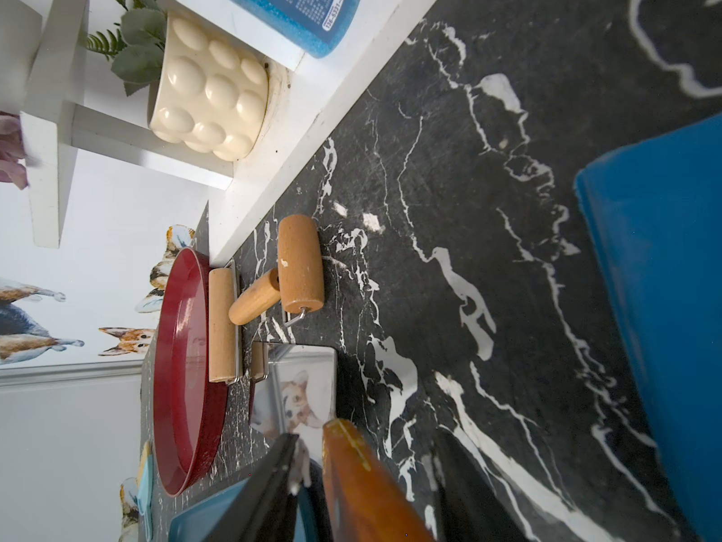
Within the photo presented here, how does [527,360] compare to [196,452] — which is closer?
[527,360]

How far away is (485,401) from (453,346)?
2.4cm

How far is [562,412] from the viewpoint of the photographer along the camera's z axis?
0.331 feet

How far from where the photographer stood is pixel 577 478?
0.10 metres

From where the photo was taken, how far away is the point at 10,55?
0.606ft

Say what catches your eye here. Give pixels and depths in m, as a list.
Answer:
- metal scraper [301, 390]: 0.202 m
- wooden roller [297, 263]: 0.196 m

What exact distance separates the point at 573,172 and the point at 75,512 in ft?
3.42

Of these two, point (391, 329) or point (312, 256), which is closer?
point (391, 329)

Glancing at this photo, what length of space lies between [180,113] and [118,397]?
87.3cm

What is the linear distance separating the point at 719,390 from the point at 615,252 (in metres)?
0.04

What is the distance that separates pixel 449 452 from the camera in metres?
0.08

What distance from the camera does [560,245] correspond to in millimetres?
107

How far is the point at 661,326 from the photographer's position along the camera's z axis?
7.3 cm

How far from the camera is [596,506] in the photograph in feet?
0.30

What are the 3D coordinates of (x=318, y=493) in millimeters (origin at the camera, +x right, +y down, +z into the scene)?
(-27, 134, 195)

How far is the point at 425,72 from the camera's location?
16.4cm

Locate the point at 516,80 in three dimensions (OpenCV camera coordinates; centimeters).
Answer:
(6.5, -7.3, 12.5)

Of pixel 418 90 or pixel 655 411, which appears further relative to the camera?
pixel 418 90
